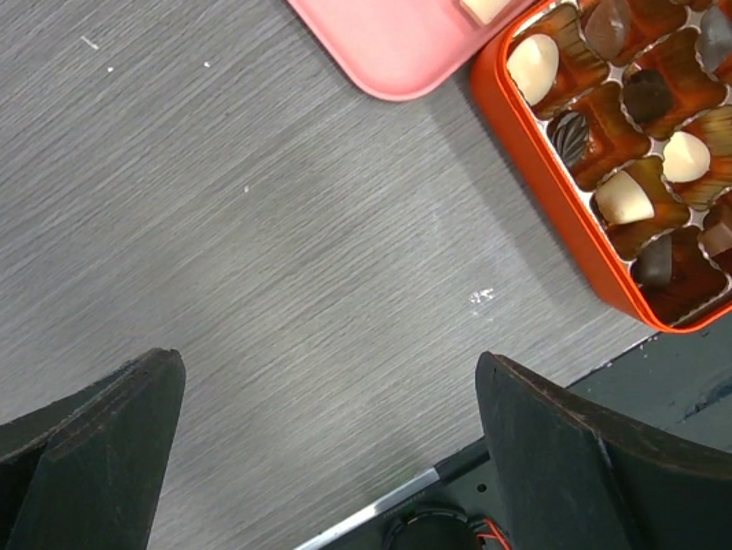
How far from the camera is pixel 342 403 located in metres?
0.347

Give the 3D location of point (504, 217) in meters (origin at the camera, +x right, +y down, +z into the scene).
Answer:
(0.083, -0.034, 0.329)

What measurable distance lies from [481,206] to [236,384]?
18.8 centimetres

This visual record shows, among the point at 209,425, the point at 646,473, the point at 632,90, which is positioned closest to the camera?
the point at 646,473

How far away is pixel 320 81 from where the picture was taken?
12.23 inches

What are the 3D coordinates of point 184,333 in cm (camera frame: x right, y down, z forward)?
(-11.4, 3.7, 33.4)

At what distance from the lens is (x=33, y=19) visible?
297 mm

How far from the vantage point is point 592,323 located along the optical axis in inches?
13.55

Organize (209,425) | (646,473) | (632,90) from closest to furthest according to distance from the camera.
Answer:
(646,473) → (632,90) → (209,425)

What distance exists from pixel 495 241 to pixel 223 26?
200 millimetres

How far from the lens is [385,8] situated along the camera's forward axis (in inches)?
11.90

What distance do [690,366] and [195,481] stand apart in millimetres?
332

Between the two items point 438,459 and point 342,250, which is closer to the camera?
point 342,250

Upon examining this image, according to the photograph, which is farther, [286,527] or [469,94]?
[286,527]

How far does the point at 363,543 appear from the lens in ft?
1.194

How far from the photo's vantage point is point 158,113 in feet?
1.015

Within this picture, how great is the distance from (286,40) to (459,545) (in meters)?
0.310

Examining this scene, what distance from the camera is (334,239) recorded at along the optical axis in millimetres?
327

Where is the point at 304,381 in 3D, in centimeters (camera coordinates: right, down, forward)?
(-4.0, 6.8, 34.3)

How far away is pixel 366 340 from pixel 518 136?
0.485 feet

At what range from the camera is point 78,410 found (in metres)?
0.093

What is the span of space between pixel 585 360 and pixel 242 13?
0.294 meters

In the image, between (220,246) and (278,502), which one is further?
(278,502)
